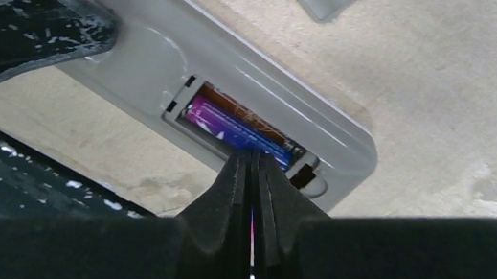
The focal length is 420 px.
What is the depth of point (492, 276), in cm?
3.1
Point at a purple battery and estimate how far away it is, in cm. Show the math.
Position in the image: (204, 112)
Opposite edges: (188, 104), (287, 167)
Apparent size = sqrt((287 - 188)^2 + (167 - 104)^2) = 117 px
Actual size: about 4.3 cm
Depth = focal length * actual size / apparent size = 420 * 4.3 / 117 = 15.4 cm
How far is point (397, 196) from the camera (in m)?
0.183
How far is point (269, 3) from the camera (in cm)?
15.1
